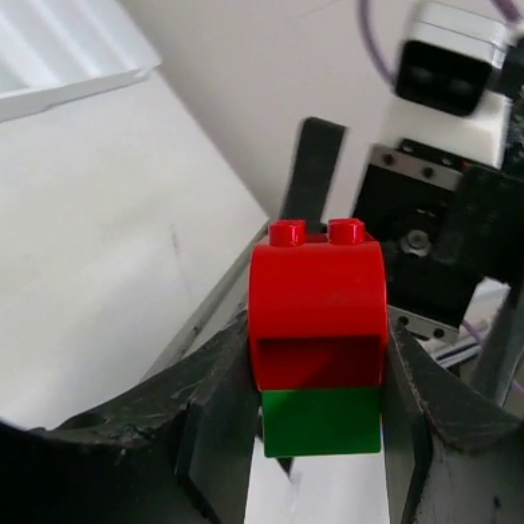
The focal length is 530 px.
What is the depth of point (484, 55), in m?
0.22
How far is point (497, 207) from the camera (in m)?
0.25
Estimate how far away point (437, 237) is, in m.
0.26
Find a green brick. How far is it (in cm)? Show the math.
Location: (307, 422)
Opposite edges: (264, 424), (379, 420)
Size in pixels = √((379 − 264)² + (424 − 420)²) = 115 px
Actual size ≈ 2.8 cm
Distance from the camera = focal length × actual size ÷ size in pixels = 530 × 2.8 ÷ 115 = 12.9 cm
